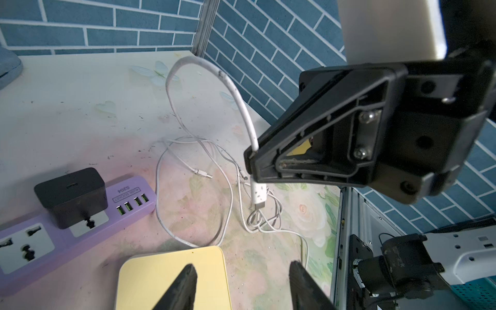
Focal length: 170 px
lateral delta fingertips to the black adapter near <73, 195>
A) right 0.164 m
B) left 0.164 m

B

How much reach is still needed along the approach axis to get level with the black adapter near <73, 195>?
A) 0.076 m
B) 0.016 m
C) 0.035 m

A

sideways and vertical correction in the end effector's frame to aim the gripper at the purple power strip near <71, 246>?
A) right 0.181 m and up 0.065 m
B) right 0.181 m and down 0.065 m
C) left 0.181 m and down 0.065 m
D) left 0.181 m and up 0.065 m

C

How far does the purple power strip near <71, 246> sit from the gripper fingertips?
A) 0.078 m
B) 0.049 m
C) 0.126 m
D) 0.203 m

D

